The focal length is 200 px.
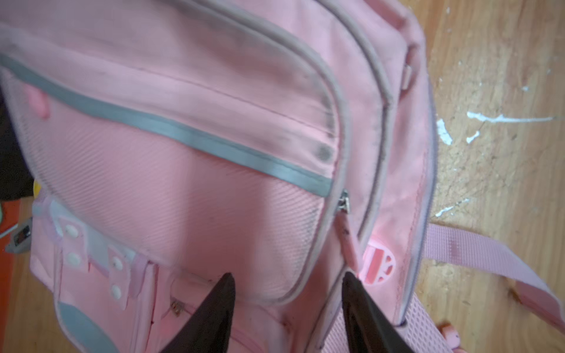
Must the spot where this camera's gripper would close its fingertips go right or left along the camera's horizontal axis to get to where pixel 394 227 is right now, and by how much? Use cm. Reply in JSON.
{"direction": "right", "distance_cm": 6.9}

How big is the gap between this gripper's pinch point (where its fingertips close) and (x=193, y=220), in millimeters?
63

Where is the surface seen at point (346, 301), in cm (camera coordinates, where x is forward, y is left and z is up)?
(8.7, -2.6, -5.4)

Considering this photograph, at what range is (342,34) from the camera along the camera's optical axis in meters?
0.085

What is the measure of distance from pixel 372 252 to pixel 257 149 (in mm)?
100

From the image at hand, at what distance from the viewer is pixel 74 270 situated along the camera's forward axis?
206 mm

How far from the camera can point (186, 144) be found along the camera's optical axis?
10.0 cm

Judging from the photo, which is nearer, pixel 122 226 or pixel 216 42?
pixel 216 42

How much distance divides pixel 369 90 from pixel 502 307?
190 mm

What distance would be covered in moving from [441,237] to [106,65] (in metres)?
0.242

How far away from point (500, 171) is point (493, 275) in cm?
7.5

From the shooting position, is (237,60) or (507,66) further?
(507,66)

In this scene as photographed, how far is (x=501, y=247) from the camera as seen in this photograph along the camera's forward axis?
0.149 m

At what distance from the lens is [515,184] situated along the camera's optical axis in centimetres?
14.8

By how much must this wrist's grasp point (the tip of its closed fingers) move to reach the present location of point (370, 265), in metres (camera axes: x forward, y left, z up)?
(0.039, -0.057, -0.009)

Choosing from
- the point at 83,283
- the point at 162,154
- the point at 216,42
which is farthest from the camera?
the point at 83,283

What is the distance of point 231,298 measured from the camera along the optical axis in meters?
0.091

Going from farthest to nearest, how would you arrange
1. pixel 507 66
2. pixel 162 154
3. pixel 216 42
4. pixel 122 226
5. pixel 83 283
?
pixel 83 283 > pixel 507 66 > pixel 122 226 > pixel 162 154 > pixel 216 42

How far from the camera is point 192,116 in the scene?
0.309 feet

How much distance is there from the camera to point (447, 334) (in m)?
0.155

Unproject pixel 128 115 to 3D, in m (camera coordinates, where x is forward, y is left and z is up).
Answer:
(0.099, 0.080, 0.026)

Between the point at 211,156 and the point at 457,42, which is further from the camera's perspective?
the point at 457,42

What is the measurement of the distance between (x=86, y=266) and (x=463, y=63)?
382mm

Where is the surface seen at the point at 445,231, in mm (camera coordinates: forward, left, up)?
(160, -128, -46)

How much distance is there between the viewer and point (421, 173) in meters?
0.114

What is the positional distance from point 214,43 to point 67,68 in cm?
8.0

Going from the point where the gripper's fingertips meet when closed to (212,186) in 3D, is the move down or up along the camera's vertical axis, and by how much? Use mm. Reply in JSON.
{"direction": "up", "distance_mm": 43}
